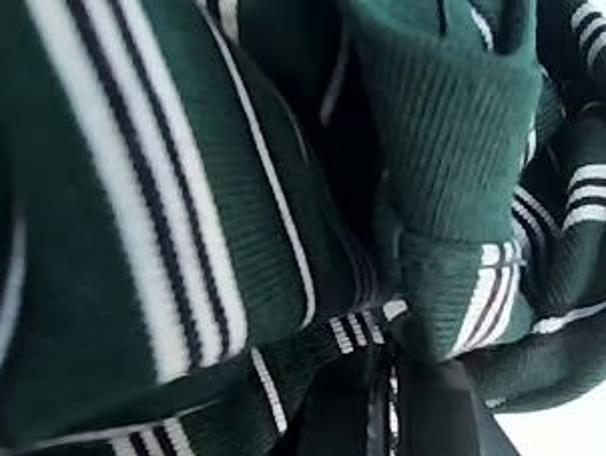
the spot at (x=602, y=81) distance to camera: 119 mm
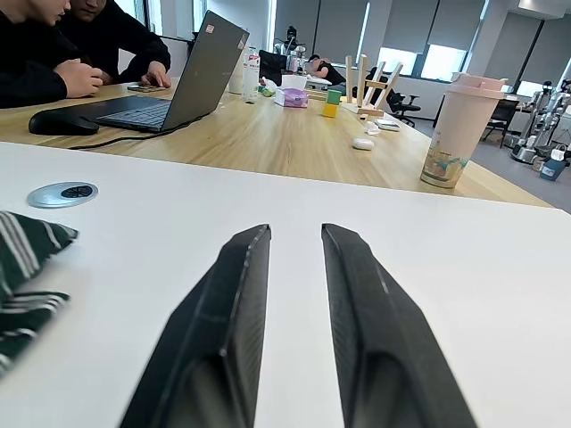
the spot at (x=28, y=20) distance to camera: 714 mm
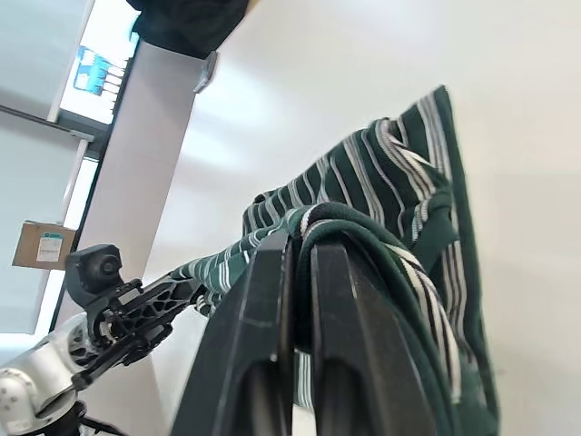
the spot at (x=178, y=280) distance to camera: 239 mm
